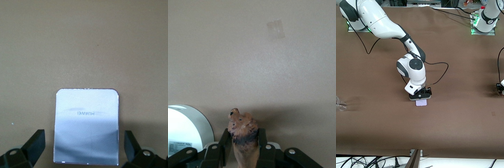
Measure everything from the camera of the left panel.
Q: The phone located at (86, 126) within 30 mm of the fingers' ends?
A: Yes
